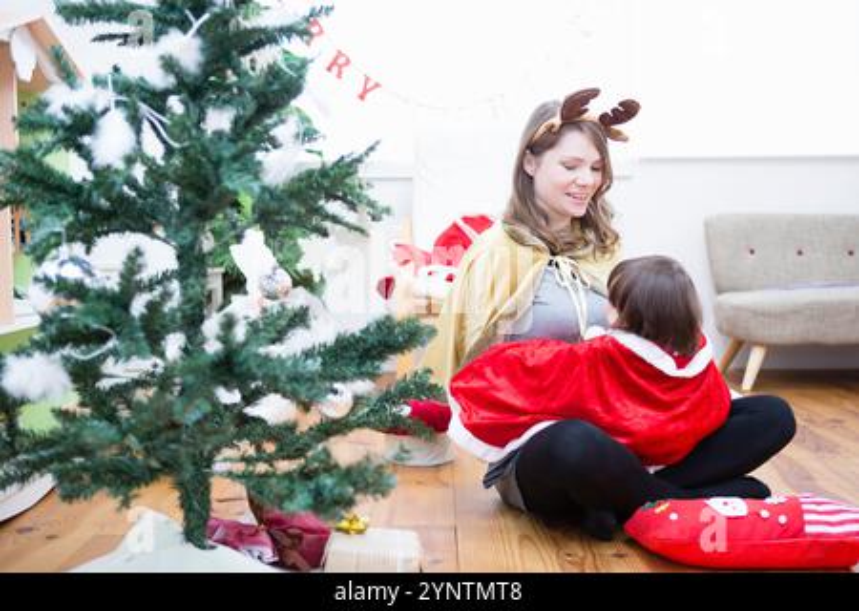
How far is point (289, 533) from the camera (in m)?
1.226
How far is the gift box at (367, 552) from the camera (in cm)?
112.1
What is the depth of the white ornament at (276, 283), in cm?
125.4
